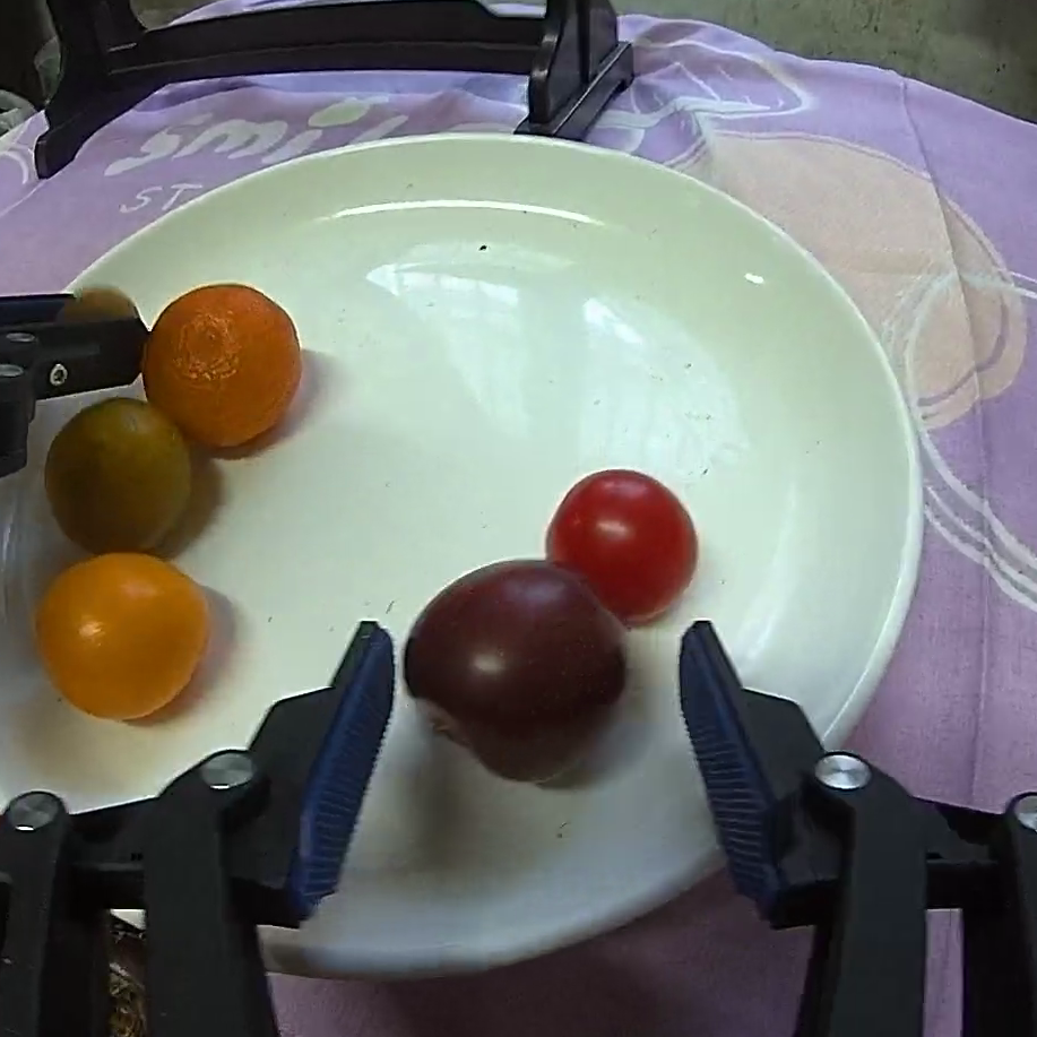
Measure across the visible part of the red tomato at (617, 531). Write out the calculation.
Actual size ≈ 3.0 cm
Edges: (569, 490), (685, 589)
Size in pixels = sqrt((685 - 569)^2 + (589 - 490)^2) = 153 px
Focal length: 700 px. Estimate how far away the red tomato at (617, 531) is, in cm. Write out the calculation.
Distance from the camera = focal length * actual size / size in pixels = 700 * 3.0 / 153 = 13.7 cm
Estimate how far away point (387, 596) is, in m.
0.153
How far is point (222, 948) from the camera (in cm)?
4.6
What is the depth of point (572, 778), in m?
0.122
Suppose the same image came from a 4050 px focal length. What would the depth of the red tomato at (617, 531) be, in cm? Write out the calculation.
Distance from the camera = focal length * actual size / size in pixels = 4050 * 3.0 / 153 = 79.4 cm
